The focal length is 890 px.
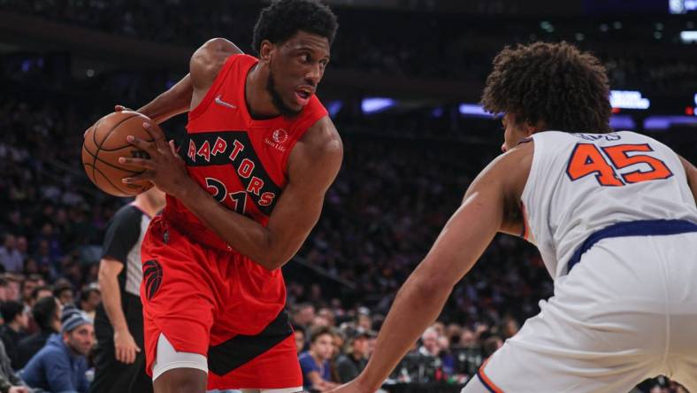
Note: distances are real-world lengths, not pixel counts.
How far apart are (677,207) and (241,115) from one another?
73.7 inches

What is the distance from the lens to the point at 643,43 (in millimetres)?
29062

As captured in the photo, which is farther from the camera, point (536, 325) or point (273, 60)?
point (273, 60)

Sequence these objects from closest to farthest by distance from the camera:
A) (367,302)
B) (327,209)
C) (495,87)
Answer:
1. (495,87)
2. (367,302)
3. (327,209)

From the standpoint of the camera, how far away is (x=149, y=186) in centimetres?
385

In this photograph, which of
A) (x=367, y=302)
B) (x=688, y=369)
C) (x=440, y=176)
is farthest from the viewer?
(x=440, y=176)

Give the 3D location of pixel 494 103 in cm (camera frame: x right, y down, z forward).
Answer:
(47, -30, 285)

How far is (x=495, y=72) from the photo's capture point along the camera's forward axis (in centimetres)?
288

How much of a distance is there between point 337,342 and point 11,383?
3.87 meters

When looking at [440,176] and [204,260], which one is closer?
[204,260]

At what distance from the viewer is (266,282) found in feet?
12.5

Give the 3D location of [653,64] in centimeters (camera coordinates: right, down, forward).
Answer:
(977, -424, 2853)

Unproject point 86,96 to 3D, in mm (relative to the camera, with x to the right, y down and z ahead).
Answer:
(-6183, -2367, 20984)

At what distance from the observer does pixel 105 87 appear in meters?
22.4

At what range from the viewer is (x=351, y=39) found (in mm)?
27734

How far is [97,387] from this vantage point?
5.62m

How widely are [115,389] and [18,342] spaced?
118 inches

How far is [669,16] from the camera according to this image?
26.7m

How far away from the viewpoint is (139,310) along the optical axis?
19.4ft

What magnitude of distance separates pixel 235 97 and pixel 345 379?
18.4 feet

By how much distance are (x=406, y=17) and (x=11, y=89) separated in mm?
13693

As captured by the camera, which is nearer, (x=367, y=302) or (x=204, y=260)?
(x=204, y=260)

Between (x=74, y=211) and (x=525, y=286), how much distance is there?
11556 mm
